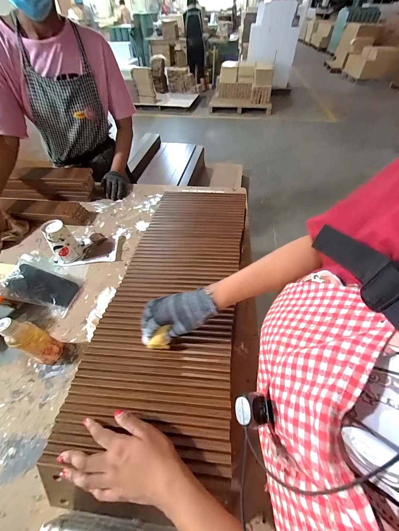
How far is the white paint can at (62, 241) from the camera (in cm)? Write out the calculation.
Endpoints: (50, 220), (74, 262)
Physical size ≈ 15.6 cm
Apparent size = √((74 − 50)² + (262 − 220)²) = 48 px
Focal length ≈ 220 px
Depth = focal length × physical size / apparent size = 220 × 15.6 / 48 = 71.5 cm
